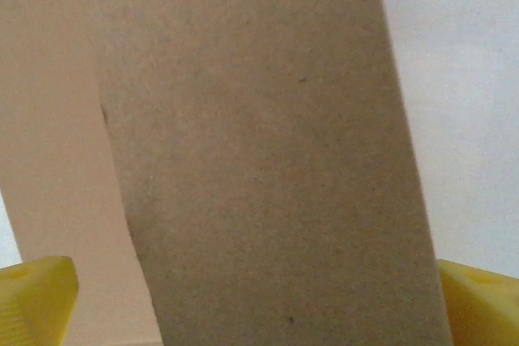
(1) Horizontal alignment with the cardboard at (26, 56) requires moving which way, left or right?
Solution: Left
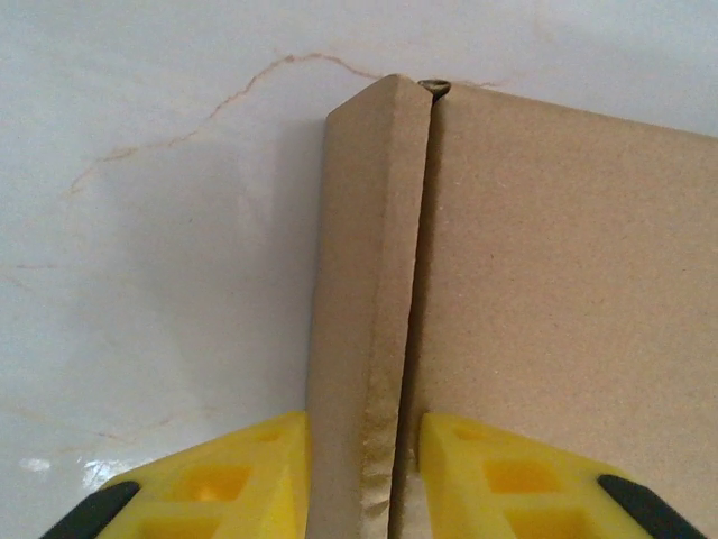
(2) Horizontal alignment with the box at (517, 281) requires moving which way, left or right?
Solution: Right
